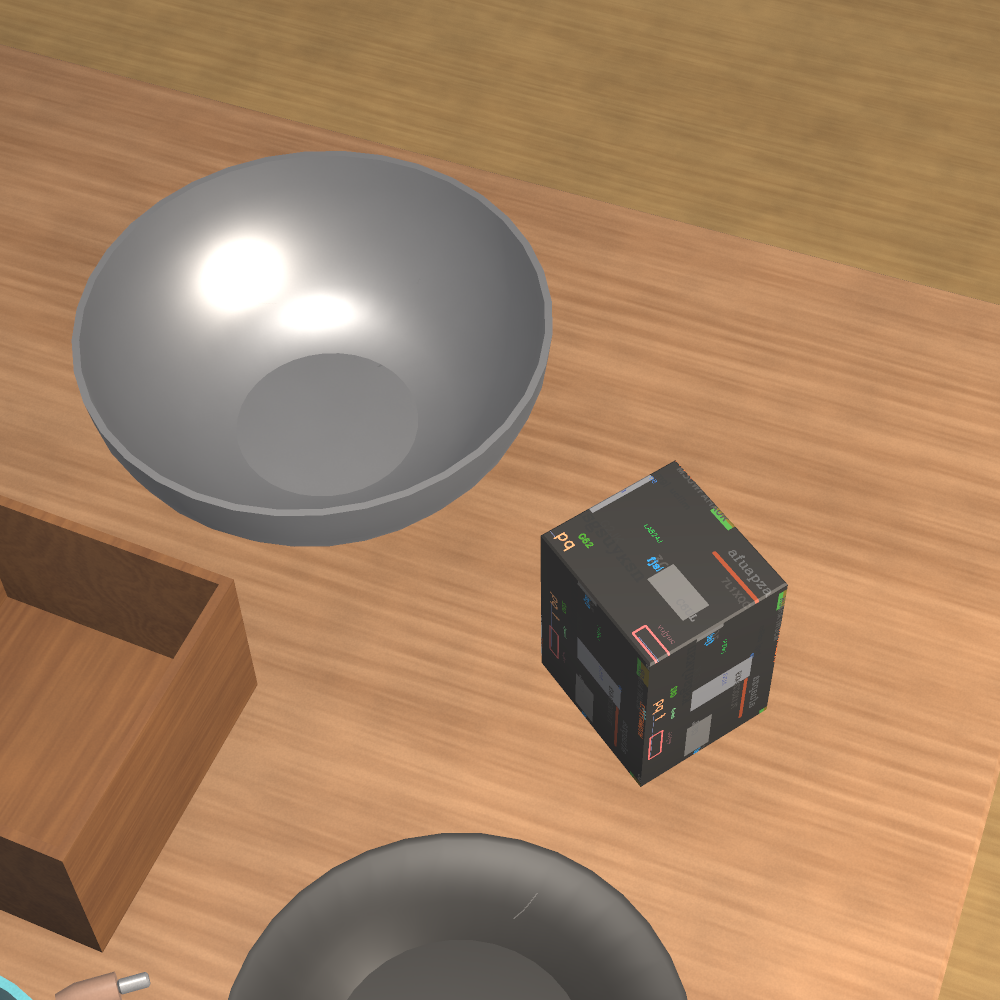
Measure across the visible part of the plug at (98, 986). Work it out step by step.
True size ≈ 2.7 cm
Endpoints: (68, 986), (148, 986)
Apparent size = 148 - 68 = 80 px
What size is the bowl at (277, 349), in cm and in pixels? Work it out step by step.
True size ≈ 18.8 cm
Endpoints: (72, 349), (549, 349)
Apparent size = 549 - 72 = 477 px
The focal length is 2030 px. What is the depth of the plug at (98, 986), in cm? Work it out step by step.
Distance from the camera = focal length * true size / apparent size = 2030 * 2.7 / 80 = 68.5 cm
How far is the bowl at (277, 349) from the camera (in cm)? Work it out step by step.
Distance from the camera = focal length * true size / apparent size = 2030 * 18.8 / 477 = 80.0 cm
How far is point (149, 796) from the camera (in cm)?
71.7
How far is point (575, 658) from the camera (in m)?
0.751
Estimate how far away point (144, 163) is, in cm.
95.6
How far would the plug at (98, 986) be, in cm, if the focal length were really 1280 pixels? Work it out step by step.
Distance from the camera = focal length * true size / apparent size = 1280 * 2.7 / 80 = 43.2 cm
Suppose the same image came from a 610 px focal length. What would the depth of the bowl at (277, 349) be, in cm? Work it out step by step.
Distance from the camera = focal length * true size / apparent size = 610 * 18.8 / 477 = 24.0 cm
